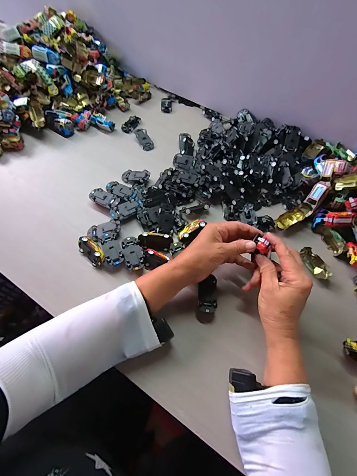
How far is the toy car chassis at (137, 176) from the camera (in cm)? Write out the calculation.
Edges: (121, 176), (149, 177)
Real size ≈ 6.2 cm
Size in the image = sqrt((149 - 121)^2 + (177 - 176)^2) = 28 px
Focal length ≈ 240 px
Distance = focal length * real size / size in the image = 240 * 6.2 / 28 = 53.1 cm
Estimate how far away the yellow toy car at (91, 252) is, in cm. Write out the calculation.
Edges: (79, 237), (103, 263)
Real size ≈ 6.2 cm
Size in the image = sqrt((103 - 79)^2 + (263 - 237)^2) = 35 px
Distance = focal length * real size / size in the image = 240 * 6.2 / 35 = 42.5 cm
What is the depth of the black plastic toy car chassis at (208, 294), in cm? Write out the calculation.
Edges: (209, 275), (210, 314)
Real size ≈ 6.3 cm
Size in the image = sqrt((210 - 209)^2 + (314 - 275)^2) = 39 px
Distance = focal length * real size / size in the image = 240 * 6.3 / 39 = 38.8 cm
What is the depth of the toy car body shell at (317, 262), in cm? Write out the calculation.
Edges: (301, 248), (328, 279)
Real size ≈ 7.5 cm
Size in the image = sqrt((328 - 301)^2 + (279 - 248)^2) = 41 px
Distance = focal length * real size / size in the image = 240 * 7.5 / 41 = 43.9 cm
